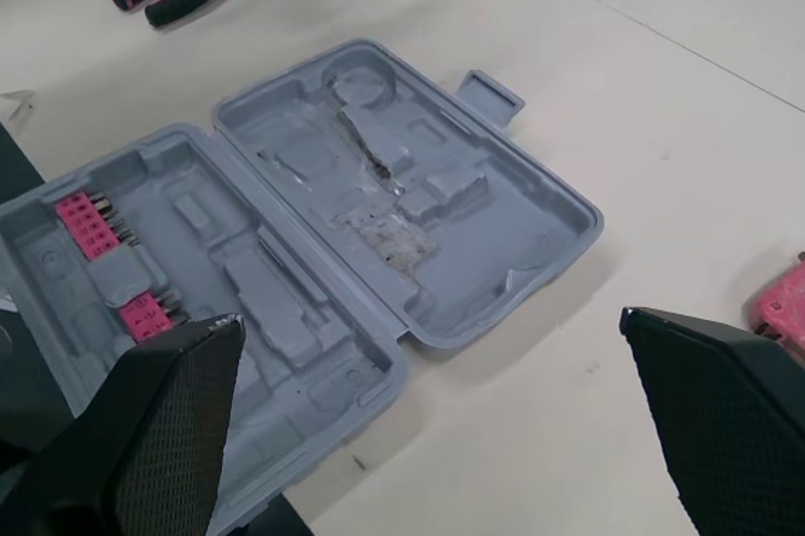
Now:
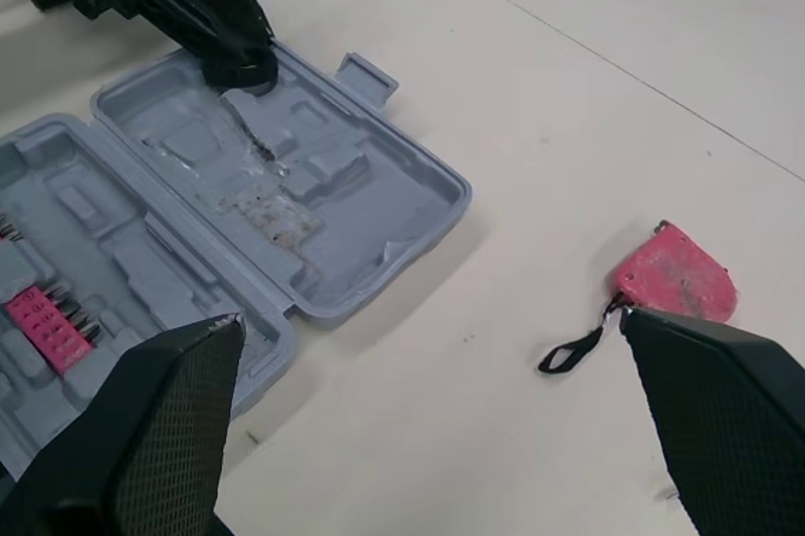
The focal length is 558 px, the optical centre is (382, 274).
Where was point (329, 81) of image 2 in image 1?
[449, 98]
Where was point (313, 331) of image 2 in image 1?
[426, 361]
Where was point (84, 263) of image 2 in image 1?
[196, 273]
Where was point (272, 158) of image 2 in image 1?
[388, 176]
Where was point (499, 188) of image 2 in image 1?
[631, 218]
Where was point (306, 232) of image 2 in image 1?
[421, 254]
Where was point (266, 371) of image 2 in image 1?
[377, 401]
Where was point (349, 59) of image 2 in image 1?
[472, 75]
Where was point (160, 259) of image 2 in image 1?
[270, 273]
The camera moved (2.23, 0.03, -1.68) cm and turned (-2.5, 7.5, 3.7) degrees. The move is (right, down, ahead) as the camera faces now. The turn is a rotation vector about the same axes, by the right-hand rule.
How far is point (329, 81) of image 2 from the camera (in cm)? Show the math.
Match in image 1: (449, 98)
Lens distortion: small
Corrected for the turn = (449, 98) rotated by (2.5, -7.5, -3.7) degrees = (364, 70)
Parallax in x = 364 - 329 = 35 px
Pixels from centre = 364 - 382 = -18 px
Depth = (focal length × move right - pixels from centre × move ahead) / parallax = (558 × 2.23 - (-18) × (-1.68)) / 35 = (1244.34 - 30.24) / 35 = 1214.1 / 35 = 34.7 cm
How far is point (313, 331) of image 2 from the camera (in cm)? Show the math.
Match in image 1: (426, 361)
Lens distortion: small
Corrected for the turn = (426, 361) rotated by (2.5, -7.5, -3.7) degrees = (358, 335)
Parallax in x = 358 - 313 = 45 px
Pixels from centre = 358 - 382 = -24 px
Depth = (focal length × move right - pixels from centre × move ahead) / parallax = (558 × 2.23 - (-24) × (-1.68)) / 45 = (1244.34 - 40.32) / 45 = 1204.02 / 45 = 26.8 cm
